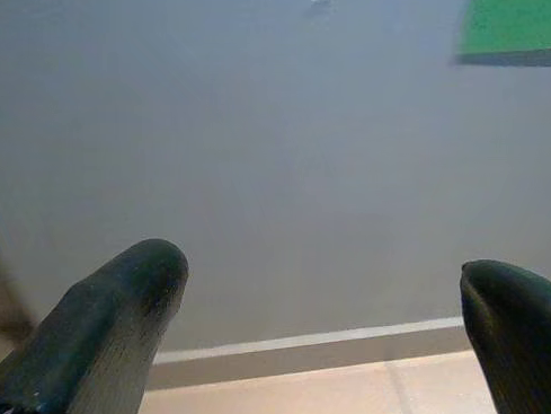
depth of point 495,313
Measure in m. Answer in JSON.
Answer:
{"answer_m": 0.086}
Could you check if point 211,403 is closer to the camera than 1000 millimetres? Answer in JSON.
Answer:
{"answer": true}
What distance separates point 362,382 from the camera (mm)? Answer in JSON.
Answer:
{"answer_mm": 877}
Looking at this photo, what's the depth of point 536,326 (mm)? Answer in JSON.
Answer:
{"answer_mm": 73}
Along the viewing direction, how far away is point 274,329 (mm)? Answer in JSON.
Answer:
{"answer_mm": 848}
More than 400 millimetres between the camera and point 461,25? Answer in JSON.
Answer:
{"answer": true}
